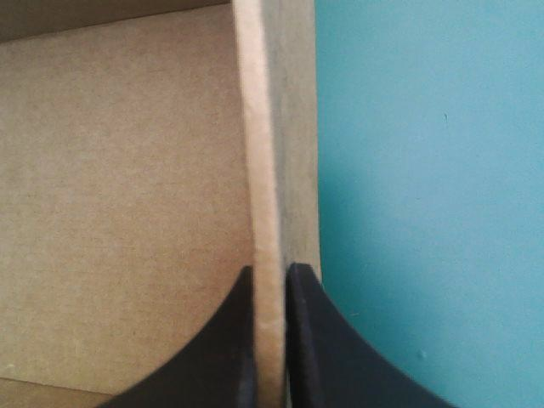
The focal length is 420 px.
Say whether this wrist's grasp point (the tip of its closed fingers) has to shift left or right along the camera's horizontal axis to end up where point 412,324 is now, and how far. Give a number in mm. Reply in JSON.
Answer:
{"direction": "right", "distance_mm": 97}

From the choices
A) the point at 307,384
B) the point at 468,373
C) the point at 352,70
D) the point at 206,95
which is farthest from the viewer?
the point at 352,70

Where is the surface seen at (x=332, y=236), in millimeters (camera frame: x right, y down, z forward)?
(47, 40, 320)

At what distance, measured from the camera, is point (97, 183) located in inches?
7.16

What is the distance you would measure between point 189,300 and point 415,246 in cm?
18.6

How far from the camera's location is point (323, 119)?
34.0 centimetres

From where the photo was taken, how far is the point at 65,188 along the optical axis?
18.4cm

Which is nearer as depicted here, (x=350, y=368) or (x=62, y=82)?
(x=350, y=368)

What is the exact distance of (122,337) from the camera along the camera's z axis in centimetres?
18.2

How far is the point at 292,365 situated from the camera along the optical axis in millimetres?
97

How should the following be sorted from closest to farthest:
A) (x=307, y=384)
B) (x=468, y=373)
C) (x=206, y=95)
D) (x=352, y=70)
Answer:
(x=307, y=384)
(x=206, y=95)
(x=468, y=373)
(x=352, y=70)

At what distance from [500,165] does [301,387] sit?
10.79 inches

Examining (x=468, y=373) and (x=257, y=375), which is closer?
(x=257, y=375)

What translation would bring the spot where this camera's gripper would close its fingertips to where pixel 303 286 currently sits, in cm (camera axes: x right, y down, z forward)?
(0.6, -0.7, -1.9)

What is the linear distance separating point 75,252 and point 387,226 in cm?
21.2

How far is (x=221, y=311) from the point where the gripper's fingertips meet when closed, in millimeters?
34

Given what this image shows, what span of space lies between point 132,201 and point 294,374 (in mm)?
112

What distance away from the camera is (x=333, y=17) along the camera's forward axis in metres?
0.356

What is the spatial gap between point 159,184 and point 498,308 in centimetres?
23.8

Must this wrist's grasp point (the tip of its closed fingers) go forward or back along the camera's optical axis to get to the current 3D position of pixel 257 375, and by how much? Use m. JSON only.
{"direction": "back", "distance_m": 0.038}

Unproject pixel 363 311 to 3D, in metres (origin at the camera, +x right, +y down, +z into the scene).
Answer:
(0.066, 0.092, 0.303)

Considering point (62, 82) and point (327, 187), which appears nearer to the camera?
point (62, 82)

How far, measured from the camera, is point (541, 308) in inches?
10.83

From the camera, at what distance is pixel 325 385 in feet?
0.213

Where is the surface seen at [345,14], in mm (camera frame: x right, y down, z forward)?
(62, -143, 354)

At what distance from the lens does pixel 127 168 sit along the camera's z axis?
0.180 metres

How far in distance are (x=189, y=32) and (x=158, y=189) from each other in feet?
0.218
